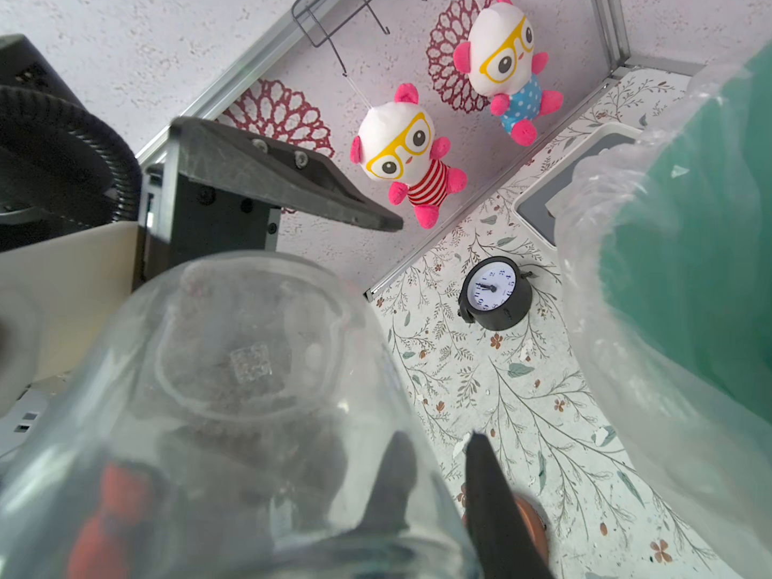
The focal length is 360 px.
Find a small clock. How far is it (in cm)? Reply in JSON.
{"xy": [495, 296], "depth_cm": 46.5}
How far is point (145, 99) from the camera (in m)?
0.481
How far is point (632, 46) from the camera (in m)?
0.662
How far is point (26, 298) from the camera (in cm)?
10.2
